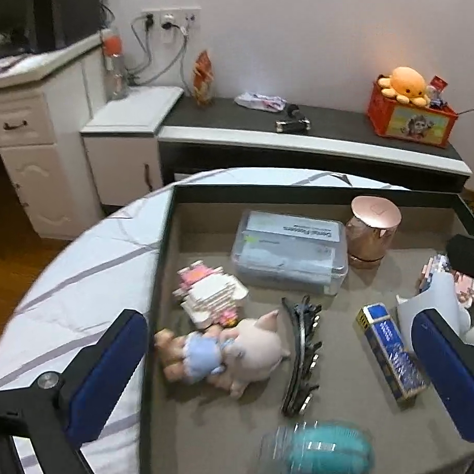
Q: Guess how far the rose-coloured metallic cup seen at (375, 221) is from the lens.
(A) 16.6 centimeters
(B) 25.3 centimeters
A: B
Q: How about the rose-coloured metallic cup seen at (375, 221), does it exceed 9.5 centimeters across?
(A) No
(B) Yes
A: A
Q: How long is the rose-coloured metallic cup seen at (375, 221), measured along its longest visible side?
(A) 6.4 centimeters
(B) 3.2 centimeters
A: A
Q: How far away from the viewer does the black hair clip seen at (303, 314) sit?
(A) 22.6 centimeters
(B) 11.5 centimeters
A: A
